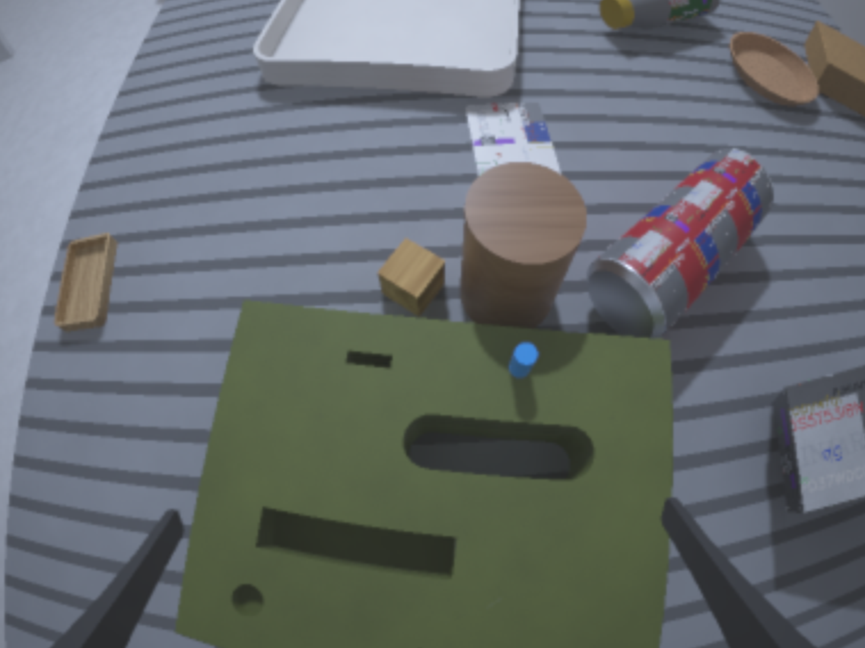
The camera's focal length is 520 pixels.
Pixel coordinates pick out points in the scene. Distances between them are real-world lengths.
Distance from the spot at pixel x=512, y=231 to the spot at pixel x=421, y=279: 0.068 m
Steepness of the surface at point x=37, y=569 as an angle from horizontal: 0°
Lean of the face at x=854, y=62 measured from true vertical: 89°
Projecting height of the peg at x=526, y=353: 0.019 m
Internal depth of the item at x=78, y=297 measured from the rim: 0.008 m
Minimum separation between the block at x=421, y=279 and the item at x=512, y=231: 0.008 m
